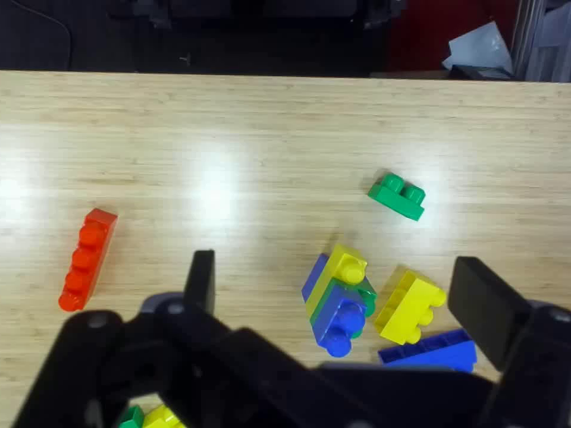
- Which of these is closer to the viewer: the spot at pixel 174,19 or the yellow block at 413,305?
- The yellow block at 413,305.
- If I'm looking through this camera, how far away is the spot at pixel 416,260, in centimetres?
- 61.1 cm.
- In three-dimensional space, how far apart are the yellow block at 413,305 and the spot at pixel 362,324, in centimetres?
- 14.5 cm.
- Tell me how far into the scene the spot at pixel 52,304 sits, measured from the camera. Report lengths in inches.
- 23.0 in.
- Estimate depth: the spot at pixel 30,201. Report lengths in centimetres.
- 53.8 cm.
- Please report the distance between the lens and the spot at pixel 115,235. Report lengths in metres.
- 0.561 m.
